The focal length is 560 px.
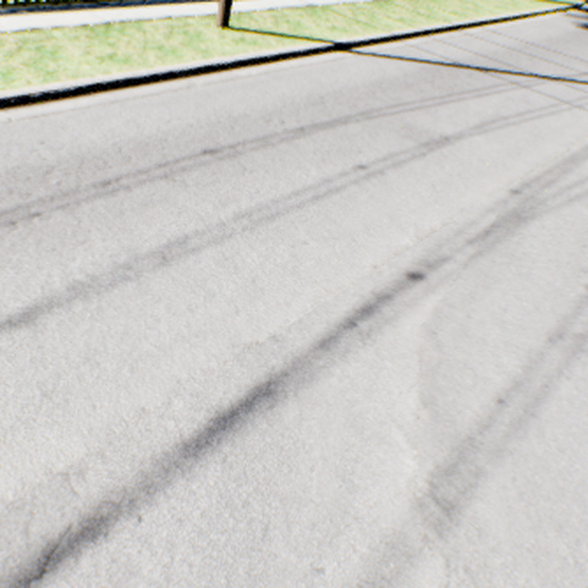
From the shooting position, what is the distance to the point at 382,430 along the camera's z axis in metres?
3.64

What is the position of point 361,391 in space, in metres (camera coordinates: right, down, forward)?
(0.43, 0.65, 3.86)

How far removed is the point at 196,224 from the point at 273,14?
8.04m

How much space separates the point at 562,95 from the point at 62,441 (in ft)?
35.8

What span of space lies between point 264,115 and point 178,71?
1535 millimetres

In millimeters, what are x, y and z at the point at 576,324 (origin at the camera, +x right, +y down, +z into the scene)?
(2336, 254, 5054)

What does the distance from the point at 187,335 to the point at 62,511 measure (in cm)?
147

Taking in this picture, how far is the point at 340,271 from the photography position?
4.91m

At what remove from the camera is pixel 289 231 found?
17.2 feet

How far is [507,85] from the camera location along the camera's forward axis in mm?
10762

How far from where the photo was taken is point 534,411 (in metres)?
4.10

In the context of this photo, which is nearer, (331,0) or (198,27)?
(198,27)

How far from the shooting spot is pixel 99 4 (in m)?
9.59

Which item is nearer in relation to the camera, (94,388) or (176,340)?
(94,388)

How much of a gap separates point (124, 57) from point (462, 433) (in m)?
6.78

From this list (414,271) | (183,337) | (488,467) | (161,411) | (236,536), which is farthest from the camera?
(414,271)

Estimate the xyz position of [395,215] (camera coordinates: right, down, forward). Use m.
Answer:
(1.00, -0.81, 5.92)

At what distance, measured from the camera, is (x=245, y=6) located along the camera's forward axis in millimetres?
11480

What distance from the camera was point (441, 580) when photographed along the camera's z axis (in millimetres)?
2968

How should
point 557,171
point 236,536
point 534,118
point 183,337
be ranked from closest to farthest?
point 236,536
point 183,337
point 557,171
point 534,118

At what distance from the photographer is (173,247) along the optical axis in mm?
4664

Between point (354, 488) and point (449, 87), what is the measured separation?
8497 mm

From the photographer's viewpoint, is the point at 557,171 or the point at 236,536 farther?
the point at 557,171
